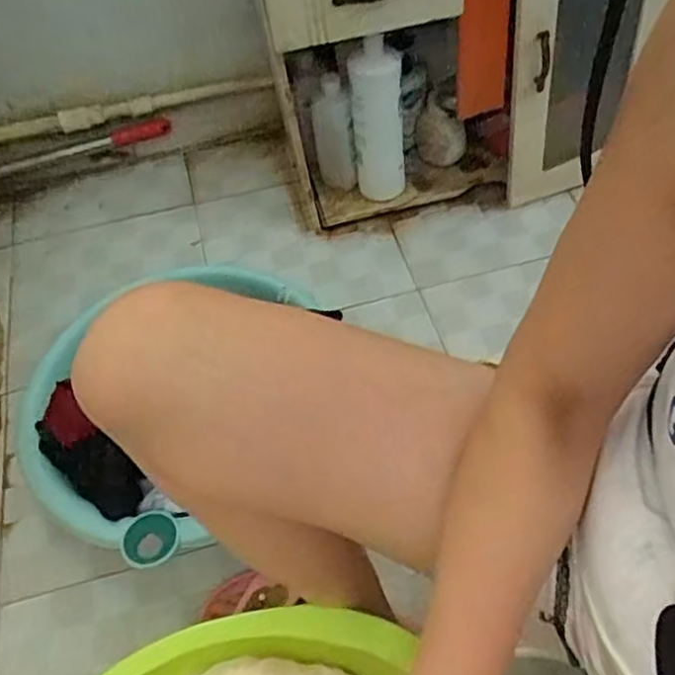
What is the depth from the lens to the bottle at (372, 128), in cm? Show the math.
Edges: (373, 35), (378, 202)
Physical size parallel to the image plane ≈ 24.1 cm
Size in pixels = √((378 - 373)² + (202 - 35)²) = 167 px
Focal length ≈ 700 px
Depth = focal length · physical size / size in pixels = 700 · 24.1 / 167 = 101.0 cm
